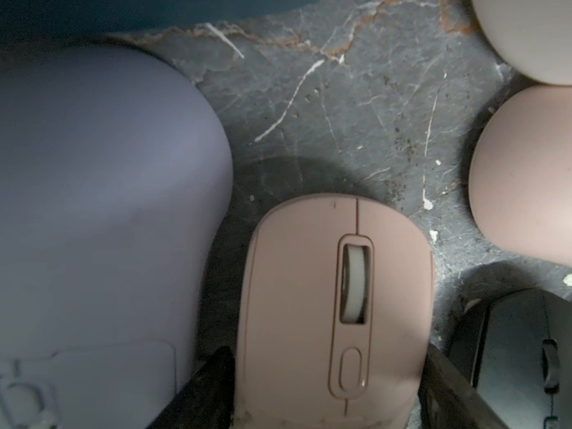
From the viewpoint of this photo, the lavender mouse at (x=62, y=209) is 2.5 in away.
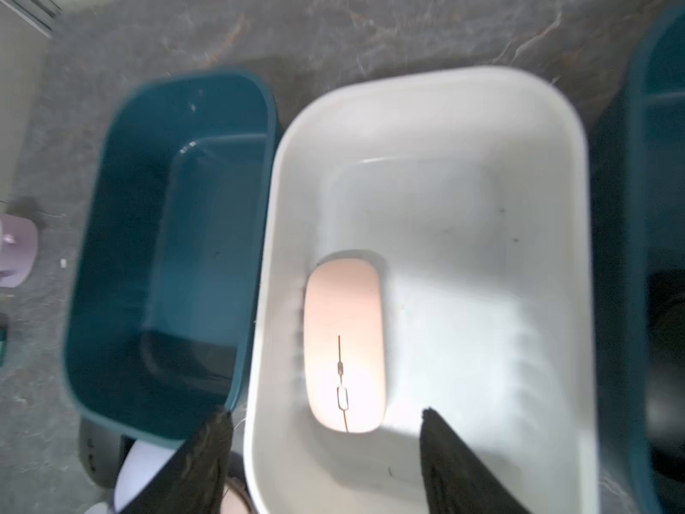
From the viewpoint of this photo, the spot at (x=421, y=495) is 7.2 in away.
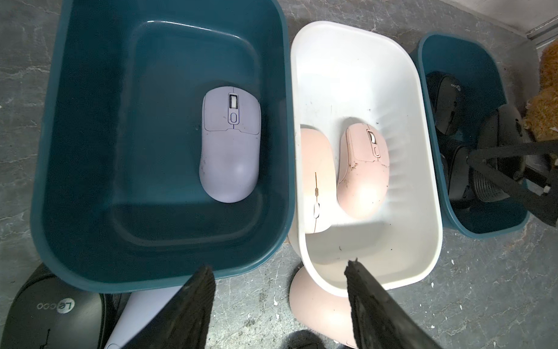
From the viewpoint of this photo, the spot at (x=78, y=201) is 5.9 in away.
